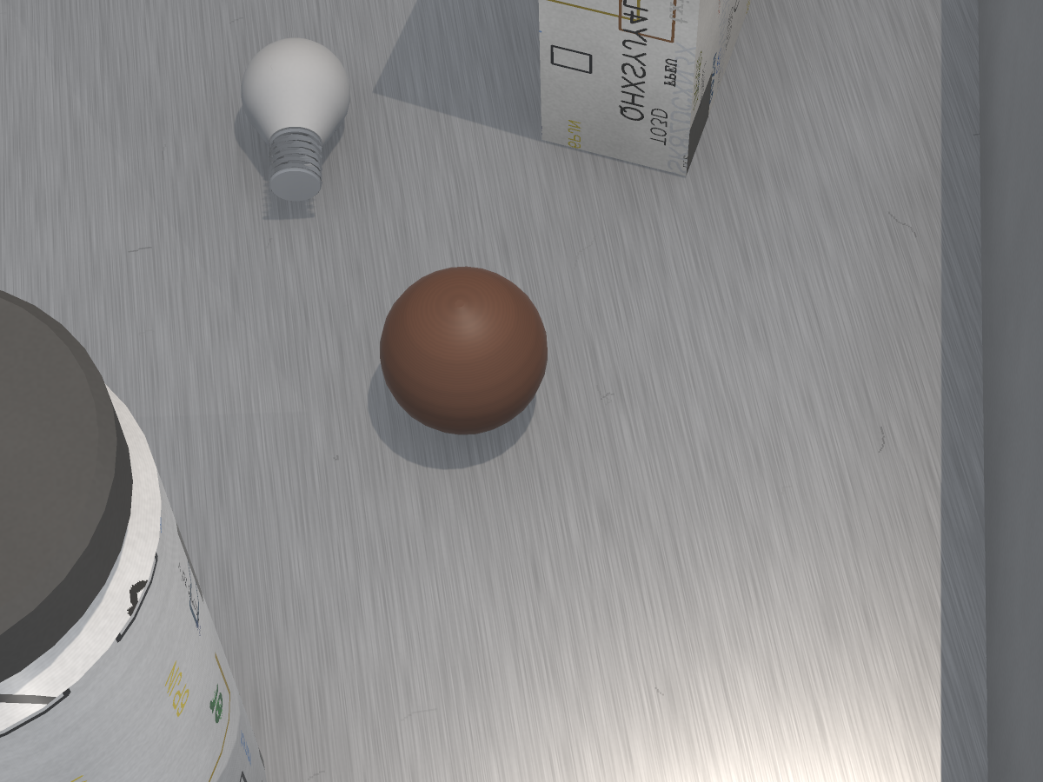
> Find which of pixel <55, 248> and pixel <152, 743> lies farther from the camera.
pixel <55, 248>
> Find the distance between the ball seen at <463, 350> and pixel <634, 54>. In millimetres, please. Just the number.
80
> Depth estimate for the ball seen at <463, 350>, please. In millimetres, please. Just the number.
391
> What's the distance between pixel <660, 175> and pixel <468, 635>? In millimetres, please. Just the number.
122
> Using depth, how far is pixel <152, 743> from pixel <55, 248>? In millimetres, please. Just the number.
182
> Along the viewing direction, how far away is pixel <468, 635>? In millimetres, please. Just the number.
394
